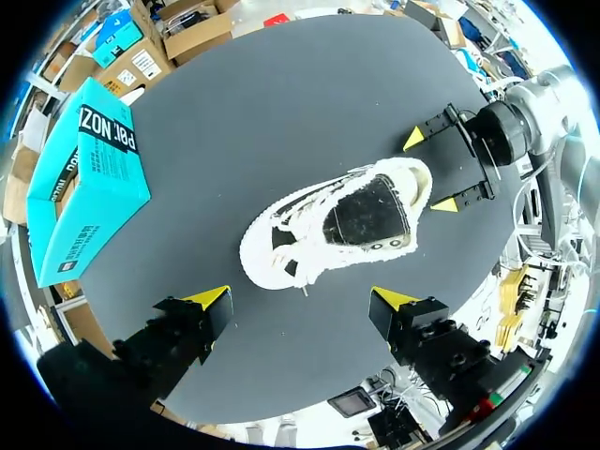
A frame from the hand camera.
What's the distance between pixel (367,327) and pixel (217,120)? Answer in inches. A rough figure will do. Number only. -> 15
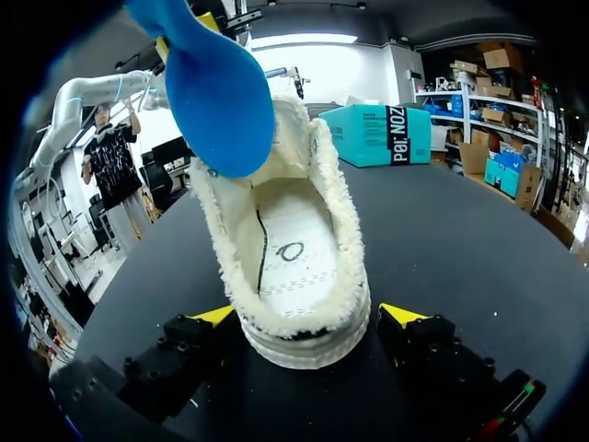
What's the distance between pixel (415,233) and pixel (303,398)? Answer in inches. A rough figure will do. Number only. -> 7
